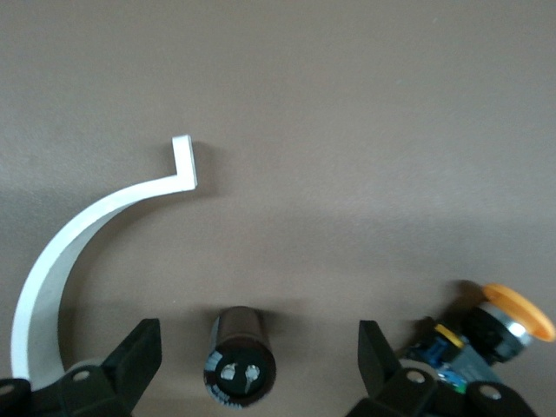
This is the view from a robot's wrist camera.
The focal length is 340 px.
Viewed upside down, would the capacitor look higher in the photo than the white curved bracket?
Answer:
yes
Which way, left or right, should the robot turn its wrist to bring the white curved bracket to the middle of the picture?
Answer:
left
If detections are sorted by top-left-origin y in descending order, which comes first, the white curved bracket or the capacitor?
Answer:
the capacitor
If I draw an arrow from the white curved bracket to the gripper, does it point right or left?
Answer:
right
